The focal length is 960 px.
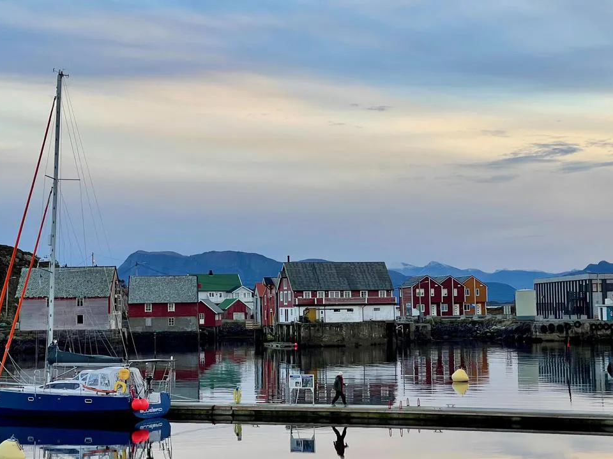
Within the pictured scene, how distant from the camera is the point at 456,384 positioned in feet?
175

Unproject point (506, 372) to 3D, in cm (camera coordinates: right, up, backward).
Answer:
(1298, -930, -6237)

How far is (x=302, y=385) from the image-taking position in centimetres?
4451

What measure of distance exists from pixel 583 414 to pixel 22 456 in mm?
19760

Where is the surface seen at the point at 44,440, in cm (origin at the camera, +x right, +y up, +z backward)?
(-993, -800, -3602)

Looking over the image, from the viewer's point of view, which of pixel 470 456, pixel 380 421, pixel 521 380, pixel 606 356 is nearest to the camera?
pixel 470 456

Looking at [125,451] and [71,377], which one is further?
[71,377]

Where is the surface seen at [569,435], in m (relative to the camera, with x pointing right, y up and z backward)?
(9.36, -7.34, -34.34)

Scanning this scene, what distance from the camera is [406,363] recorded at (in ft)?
232

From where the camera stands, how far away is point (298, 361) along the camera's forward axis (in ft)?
244

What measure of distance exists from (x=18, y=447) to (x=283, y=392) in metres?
20.3

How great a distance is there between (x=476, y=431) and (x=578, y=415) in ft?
12.2

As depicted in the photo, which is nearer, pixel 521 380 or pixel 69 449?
pixel 69 449

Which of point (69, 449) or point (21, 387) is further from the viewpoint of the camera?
point (21, 387)

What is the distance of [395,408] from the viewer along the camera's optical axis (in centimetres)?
3688

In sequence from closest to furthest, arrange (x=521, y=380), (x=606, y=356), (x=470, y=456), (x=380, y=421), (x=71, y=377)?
(x=470, y=456), (x=380, y=421), (x=71, y=377), (x=521, y=380), (x=606, y=356)

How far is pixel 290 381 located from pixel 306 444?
729 centimetres

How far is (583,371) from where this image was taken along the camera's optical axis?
62369 mm

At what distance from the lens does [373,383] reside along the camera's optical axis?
5383 cm

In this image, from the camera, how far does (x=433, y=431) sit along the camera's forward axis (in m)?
35.5

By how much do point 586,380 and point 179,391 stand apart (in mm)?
23612

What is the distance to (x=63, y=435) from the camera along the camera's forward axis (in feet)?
121

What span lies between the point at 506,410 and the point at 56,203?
22577mm
